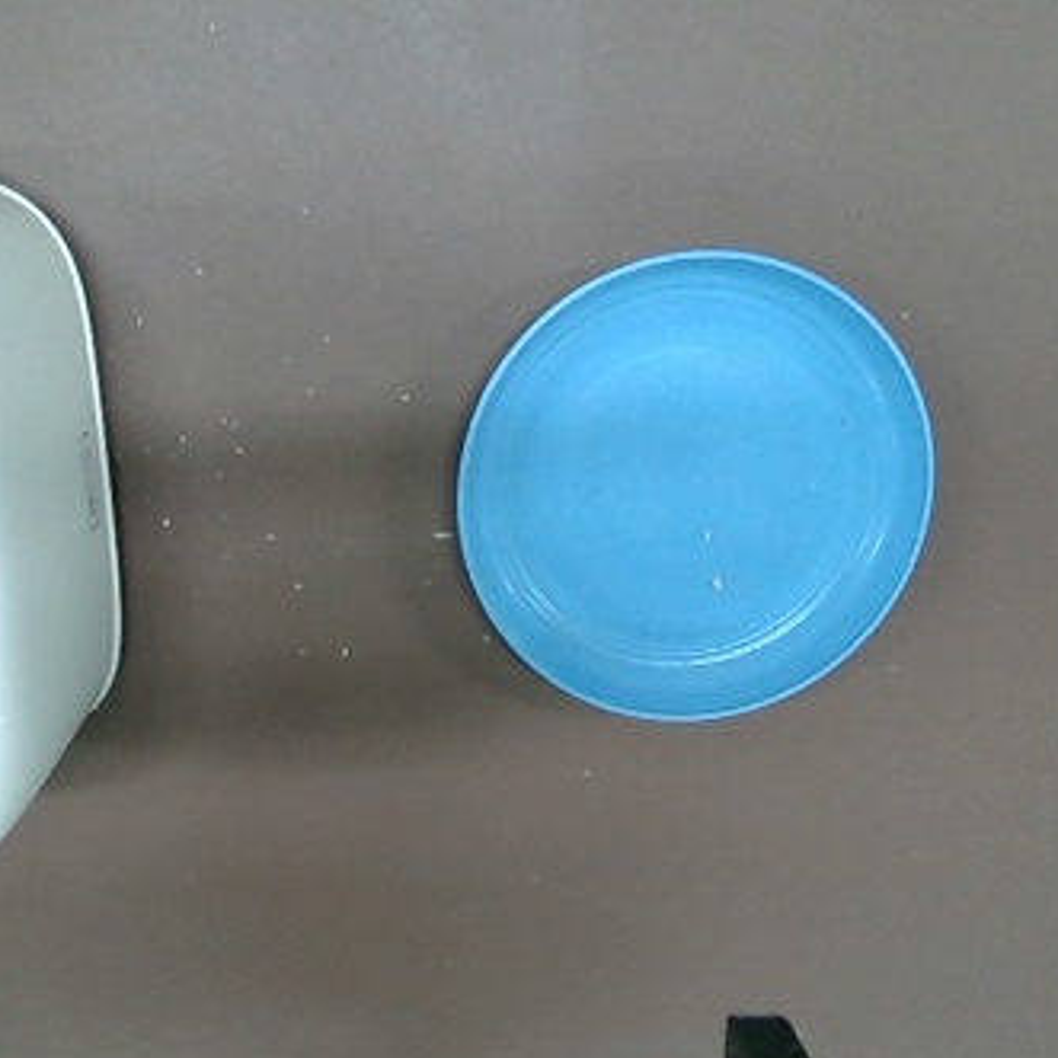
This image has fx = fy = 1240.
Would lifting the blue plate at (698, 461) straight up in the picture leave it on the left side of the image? No.
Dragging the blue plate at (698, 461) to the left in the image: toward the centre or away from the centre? Toward the centre.
